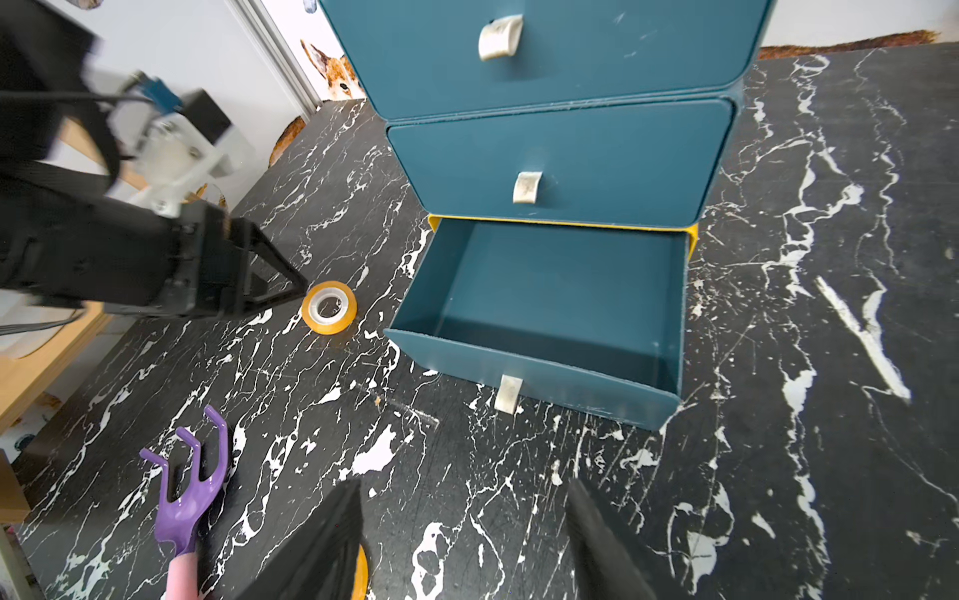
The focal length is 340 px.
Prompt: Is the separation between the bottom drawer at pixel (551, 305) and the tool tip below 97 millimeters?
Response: no

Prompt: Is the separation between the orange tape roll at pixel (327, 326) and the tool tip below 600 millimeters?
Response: yes

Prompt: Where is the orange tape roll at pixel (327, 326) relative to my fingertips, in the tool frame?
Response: 141 millimeters to the left, then 82 millimeters down, then 231 millimeters forward

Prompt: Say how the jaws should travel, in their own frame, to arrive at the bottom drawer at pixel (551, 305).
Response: 70 millimeters to the right, then 39 millimeters down, then 190 millimeters forward

